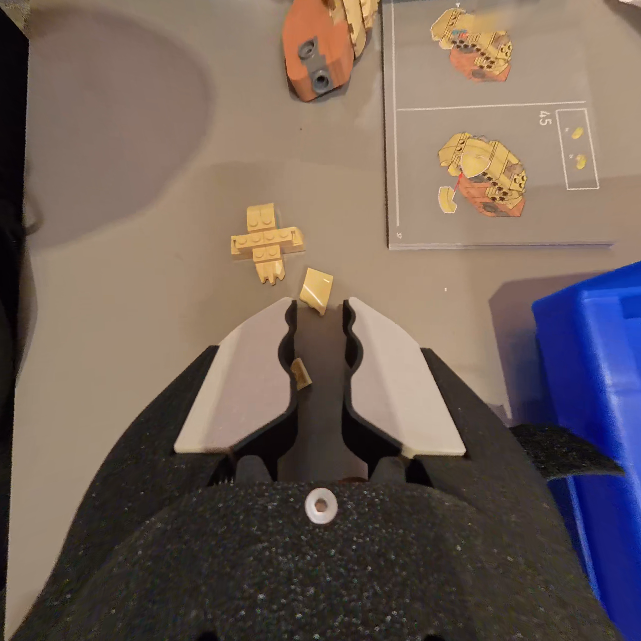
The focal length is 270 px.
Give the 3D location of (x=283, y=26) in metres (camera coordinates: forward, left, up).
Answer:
(0.177, 0.024, 0.194)

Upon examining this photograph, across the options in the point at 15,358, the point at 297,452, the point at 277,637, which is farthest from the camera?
the point at 15,358

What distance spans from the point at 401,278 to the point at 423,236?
2.8 centimetres

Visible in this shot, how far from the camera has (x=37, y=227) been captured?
0.182 meters

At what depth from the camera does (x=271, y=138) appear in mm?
182

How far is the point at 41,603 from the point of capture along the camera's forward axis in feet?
0.136

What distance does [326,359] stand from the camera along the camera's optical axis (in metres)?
0.155

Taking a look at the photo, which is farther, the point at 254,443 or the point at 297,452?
the point at 297,452

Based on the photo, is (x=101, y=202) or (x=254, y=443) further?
(x=101, y=202)

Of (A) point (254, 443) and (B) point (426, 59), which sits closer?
(A) point (254, 443)

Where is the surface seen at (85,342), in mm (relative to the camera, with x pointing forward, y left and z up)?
(166, 145, -13)

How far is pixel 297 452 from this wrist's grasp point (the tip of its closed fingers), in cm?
8.3

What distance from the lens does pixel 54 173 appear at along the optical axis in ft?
0.619

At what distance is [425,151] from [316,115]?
77 millimetres

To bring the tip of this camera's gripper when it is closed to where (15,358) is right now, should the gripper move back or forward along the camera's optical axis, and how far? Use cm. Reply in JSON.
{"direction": "forward", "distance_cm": 2.3}

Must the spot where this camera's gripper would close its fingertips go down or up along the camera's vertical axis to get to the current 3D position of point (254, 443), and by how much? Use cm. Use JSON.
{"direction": "down", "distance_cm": 4.0}

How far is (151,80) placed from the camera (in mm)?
197

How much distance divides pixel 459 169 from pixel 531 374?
0.127 meters

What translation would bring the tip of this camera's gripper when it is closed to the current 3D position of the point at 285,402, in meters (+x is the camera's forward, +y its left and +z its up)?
(-0.070, 0.009, -0.032)

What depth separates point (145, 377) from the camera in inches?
6.30

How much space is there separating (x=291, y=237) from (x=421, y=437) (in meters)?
0.123

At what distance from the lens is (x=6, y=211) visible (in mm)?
176

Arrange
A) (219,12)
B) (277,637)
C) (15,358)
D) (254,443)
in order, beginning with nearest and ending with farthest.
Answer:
(277,637), (254,443), (15,358), (219,12)

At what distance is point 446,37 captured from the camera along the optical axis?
7.14 inches

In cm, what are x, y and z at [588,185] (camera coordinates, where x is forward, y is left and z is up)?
(15.9, -15.9, 8.0)

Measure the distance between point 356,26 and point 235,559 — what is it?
0.252 meters

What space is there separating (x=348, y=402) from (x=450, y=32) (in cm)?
25.5
